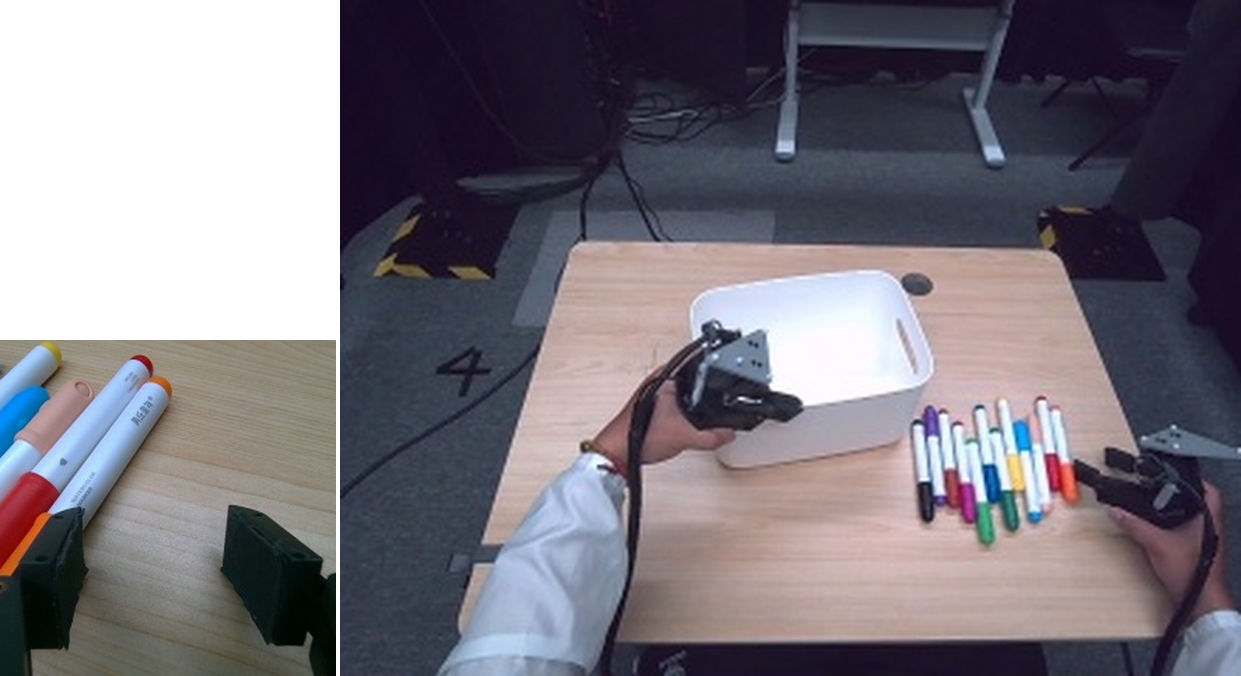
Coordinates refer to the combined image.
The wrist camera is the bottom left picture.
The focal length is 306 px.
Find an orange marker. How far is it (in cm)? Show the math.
Pixel: (112, 455)
Endpoints: (77, 473), (104, 494)
Size in the image = √((104 - 77)² + (494 - 473)²) = 34 px
Physical size ≈ 1.3 cm
Distance from the camera = focal length · physical size / size in the image = 306 · 1.3 / 34 = 11.7 cm
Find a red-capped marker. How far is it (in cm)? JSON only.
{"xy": [43, 488], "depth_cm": 11.2}
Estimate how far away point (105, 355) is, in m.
0.183
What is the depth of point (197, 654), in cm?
9.5
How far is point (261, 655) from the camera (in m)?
0.094
